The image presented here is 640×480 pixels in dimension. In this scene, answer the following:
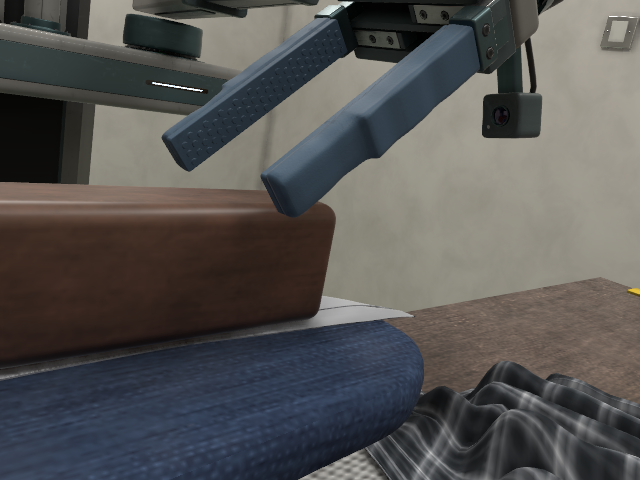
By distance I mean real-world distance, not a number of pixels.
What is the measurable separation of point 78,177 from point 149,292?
101.9 centimetres

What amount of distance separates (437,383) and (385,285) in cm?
190.8

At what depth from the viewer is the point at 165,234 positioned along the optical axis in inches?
7.57

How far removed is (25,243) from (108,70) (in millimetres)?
776

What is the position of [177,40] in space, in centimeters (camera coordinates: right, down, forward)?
(-23.2, -32.5, 95.5)

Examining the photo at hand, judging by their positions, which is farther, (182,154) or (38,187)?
(182,154)

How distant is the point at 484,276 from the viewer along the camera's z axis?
201.4 centimetres

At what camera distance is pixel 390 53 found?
0.278 meters

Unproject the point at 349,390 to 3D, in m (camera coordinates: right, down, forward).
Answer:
(0.010, 0.052, 0.204)

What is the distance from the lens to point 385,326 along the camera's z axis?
26.8cm

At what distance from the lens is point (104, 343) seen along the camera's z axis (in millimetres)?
190

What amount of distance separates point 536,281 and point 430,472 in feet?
5.471

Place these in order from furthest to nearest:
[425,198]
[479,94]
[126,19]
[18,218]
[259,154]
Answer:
[259,154], [425,198], [479,94], [126,19], [18,218]

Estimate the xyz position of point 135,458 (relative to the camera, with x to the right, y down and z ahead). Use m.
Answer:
(-0.047, 0.055, 0.148)

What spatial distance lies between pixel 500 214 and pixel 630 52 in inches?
23.83

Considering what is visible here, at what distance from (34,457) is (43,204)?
0.069 meters

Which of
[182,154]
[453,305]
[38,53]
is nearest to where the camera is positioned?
[182,154]

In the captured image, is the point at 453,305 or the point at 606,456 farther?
the point at 453,305

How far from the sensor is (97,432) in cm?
15.6

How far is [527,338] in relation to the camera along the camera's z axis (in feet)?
1.915

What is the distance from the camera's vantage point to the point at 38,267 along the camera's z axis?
0.553 feet

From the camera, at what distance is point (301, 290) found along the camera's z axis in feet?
0.791

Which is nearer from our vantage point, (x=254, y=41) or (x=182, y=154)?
(x=182, y=154)
